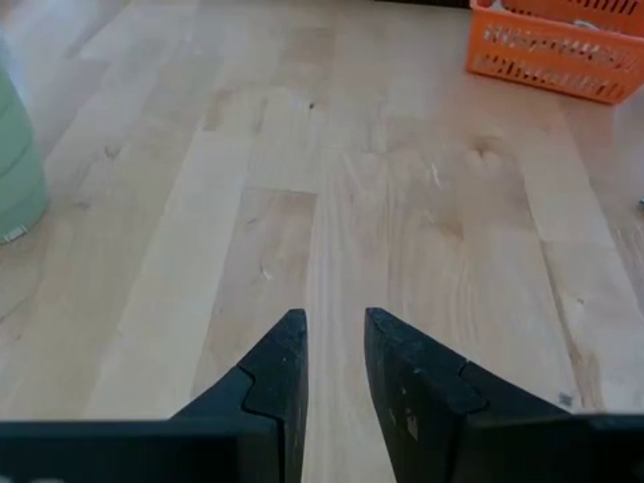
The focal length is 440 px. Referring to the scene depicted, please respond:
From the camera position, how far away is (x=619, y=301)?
0.253 metres

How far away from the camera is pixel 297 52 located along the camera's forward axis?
38.8cm

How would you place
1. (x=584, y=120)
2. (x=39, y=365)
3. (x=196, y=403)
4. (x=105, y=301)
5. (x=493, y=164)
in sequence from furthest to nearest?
(x=584, y=120) → (x=493, y=164) → (x=105, y=301) → (x=39, y=365) → (x=196, y=403)

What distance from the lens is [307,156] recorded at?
30.7 centimetres

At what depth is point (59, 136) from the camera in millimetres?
300

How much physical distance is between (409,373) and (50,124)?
33.6 centimetres

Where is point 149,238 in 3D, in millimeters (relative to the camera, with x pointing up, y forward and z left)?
(2, 253, 103)

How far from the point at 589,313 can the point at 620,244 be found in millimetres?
62

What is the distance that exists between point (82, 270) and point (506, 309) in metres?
0.237

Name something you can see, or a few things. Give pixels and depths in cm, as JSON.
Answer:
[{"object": "orange bin", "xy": [573, 50], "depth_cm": 34.0}]

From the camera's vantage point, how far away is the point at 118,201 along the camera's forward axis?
268 millimetres

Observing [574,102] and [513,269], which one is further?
[574,102]

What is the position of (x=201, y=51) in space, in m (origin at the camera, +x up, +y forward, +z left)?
(0.169, 0.379, 0.107)

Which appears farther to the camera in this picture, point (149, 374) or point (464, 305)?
point (464, 305)

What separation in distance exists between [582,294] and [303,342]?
0.225m

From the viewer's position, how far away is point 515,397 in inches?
2.52

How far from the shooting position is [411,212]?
28.2 cm

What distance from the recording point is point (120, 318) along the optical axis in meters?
0.220
